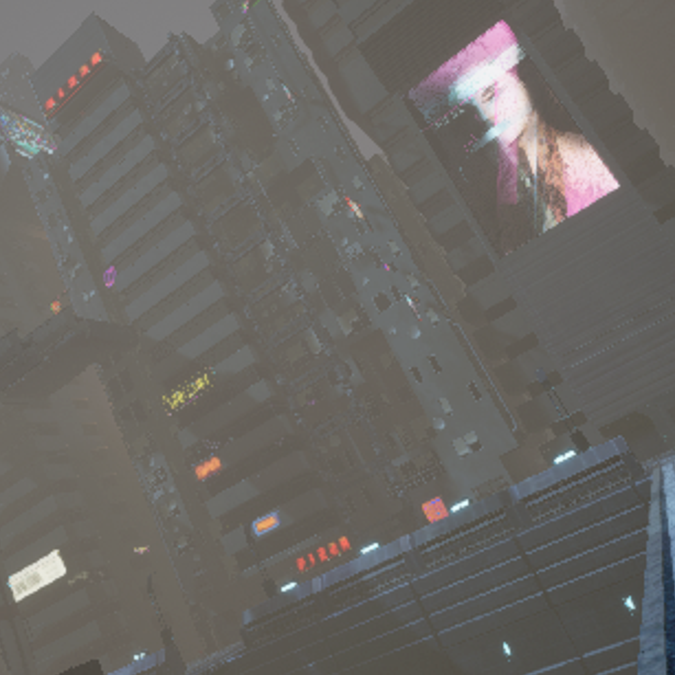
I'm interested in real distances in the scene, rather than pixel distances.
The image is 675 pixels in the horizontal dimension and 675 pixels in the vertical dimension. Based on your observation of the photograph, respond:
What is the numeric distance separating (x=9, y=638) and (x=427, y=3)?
56132mm

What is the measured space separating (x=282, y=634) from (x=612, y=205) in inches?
1294

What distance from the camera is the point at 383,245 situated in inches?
2102

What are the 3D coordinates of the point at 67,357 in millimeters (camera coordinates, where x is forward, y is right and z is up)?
(56100, -22551, -1660)

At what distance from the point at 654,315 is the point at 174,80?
1728 inches

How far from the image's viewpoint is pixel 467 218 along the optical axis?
4945cm

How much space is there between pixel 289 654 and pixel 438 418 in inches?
752

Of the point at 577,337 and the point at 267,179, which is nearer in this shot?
the point at 577,337

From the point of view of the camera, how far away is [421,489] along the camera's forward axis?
5043cm

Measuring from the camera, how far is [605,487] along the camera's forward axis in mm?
34722

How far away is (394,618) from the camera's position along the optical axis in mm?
37375

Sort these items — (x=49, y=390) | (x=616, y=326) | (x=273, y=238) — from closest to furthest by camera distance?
(x=616, y=326) < (x=273, y=238) < (x=49, y=390)

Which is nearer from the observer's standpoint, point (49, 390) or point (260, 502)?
point (260, 502)

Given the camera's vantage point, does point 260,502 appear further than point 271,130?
No

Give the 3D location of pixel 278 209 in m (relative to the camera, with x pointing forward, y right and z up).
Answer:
(60.06, -5.32, 10.79)

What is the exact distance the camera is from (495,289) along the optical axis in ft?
169

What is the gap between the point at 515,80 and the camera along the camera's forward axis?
67.8m

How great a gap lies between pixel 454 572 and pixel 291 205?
109 feet

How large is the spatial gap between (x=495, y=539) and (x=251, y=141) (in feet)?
134

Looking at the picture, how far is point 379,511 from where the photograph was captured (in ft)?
169

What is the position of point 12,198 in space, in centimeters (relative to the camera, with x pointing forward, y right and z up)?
(7663, -3708, 1569)

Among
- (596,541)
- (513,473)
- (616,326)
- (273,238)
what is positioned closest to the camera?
(596,541)

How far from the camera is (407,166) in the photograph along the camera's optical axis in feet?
180
